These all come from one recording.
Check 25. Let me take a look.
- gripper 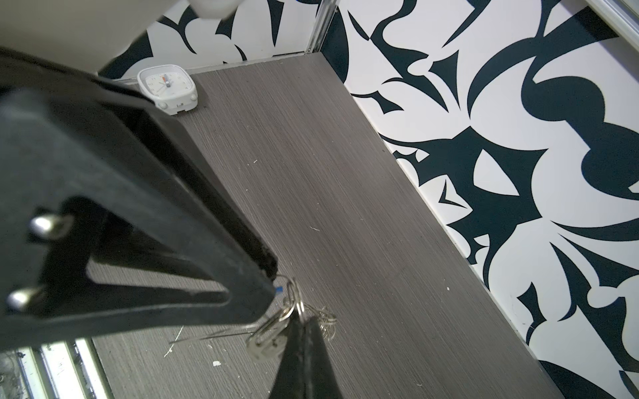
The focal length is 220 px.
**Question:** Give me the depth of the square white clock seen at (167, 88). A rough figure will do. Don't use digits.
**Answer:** Forty-three centimetres

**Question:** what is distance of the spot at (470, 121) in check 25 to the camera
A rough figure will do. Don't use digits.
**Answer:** Fifty centimetres

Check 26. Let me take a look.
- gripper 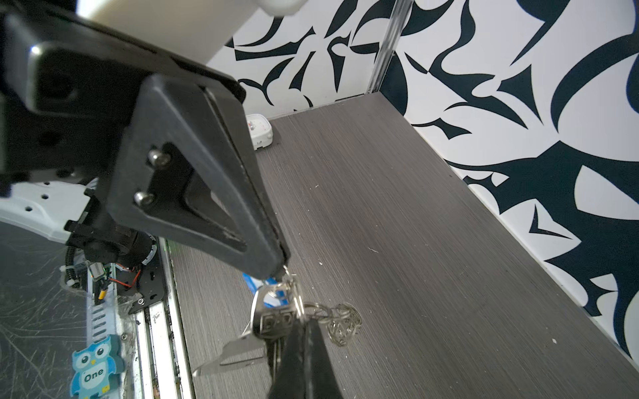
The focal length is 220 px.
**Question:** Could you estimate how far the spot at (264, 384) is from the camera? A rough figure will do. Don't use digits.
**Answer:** Thirty-four centimetres

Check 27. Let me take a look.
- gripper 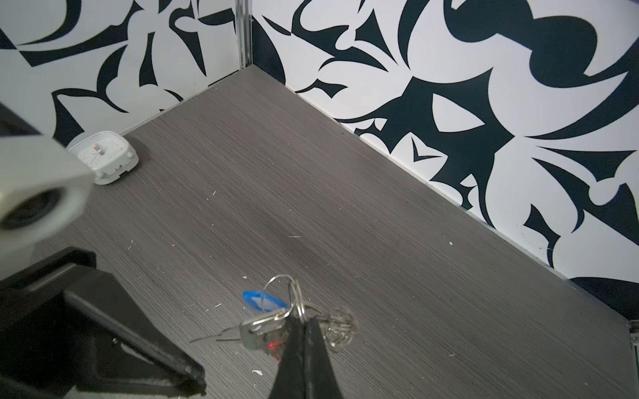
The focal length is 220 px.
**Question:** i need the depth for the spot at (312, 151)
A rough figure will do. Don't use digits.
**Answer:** Fifty-seven centimetres

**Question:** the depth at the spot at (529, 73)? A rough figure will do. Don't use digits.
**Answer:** Thirty-eight centimetres

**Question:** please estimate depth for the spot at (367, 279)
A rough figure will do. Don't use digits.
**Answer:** Forty-three centimetres

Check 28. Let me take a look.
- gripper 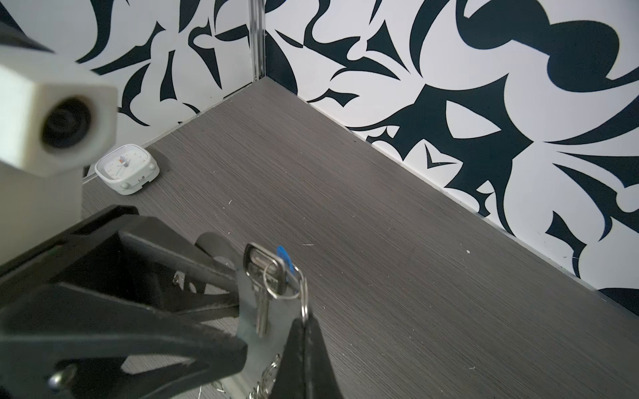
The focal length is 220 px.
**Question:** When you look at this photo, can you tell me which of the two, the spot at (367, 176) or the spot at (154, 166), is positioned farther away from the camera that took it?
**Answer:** The spot at (367, 176)

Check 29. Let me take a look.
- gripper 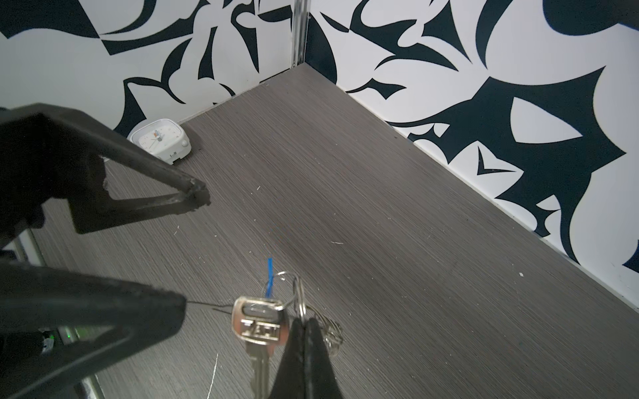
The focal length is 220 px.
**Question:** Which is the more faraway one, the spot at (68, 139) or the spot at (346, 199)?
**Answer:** The spot at (346, 199)

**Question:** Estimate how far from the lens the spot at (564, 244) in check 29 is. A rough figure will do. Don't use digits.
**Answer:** Forty-seven centimetres

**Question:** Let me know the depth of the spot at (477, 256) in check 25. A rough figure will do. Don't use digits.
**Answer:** Sixty centimetres

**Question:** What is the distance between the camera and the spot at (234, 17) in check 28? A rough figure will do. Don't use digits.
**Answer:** Sixty centimetres

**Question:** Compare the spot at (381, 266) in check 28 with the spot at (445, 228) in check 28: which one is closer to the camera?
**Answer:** The spot at (381, 266) in check 28

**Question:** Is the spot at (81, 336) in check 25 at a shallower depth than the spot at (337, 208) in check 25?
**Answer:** Yes

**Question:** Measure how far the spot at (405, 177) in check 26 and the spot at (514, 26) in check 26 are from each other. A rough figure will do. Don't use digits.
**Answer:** Thirty-four centimetres

